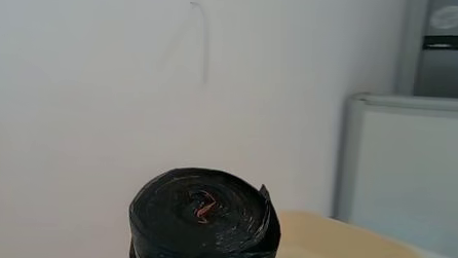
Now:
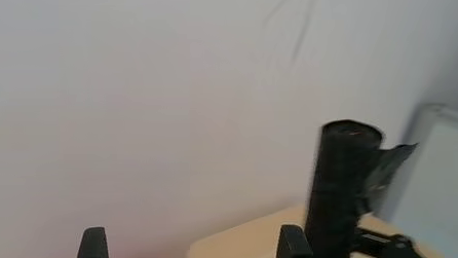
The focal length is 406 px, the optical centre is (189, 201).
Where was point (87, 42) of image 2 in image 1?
[29, 119]
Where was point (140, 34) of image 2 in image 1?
[78, 99]
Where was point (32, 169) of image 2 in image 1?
[5, 248]
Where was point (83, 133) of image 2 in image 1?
[47, 202]
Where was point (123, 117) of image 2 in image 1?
[83, 178]
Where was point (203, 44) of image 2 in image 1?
[144, 91]
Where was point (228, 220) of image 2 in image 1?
hidden
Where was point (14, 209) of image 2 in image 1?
out of view
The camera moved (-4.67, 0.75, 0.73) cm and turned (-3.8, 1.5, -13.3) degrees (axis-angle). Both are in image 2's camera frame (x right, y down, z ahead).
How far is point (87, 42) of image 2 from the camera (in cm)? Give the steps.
Same point in image 1: (29, 119)
Lens distortion: small
Corrected for the turn = (29, 119) rotated by (3.8, -1.5, 13.3) degrees = (41, 53)
Parallax in x = 41 - 87 = -46 px
Pixels from centre = 41 - 189 = -148 px
Depth = (focal length * move right - pixels from centre * move ahead) / parallax = (406 * (-4.67) - (-148) * 0.73) / (-46) = (-1896.02 - (-108.04)) / (-46) = -1787.98 / (-46) = 38.9 cm
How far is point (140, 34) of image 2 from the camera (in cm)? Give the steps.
Same point in image 1: (78, 99)
Lens distortion: small
Corrected for the turn = (78, 99) rotated by (3.8, -1.5, 13.3) degrees = (95, 44)
Parallax in x = 95 - 140 = -45 px
Pixels from centre = 95 - 189 = -94 px
Depth = (focal length * move right - pixels from centre * move ahead) / parallax = (406 * (-4.67) - (-94) * 0.73) / (-45) = (-1896.02 - (-68.62)) / (-45) = -1827.4 / (-45) = 40.6 cm
